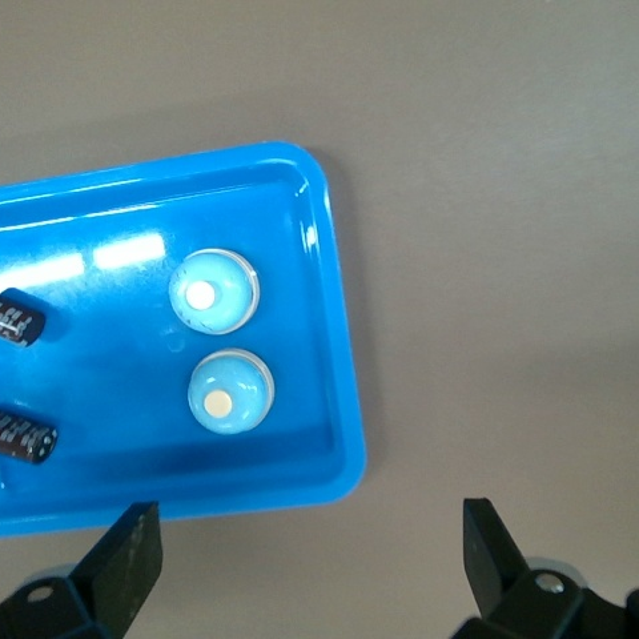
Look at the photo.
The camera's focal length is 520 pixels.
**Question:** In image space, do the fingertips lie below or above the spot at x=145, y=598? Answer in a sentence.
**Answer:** In the image, the fingertips are above the spot at x=145, y=598.

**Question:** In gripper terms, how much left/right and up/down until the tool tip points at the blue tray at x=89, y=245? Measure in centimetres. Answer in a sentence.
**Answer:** Pointing the fingers straight at the blue tray calls for a shift of 18.6 centimeters to the left and 9.1 centimeters up.

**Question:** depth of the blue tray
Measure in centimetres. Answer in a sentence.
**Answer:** In camera coordinates, the blue tray has a depth of 39.8 centimeters.

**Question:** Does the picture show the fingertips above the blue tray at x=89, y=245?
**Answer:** No.

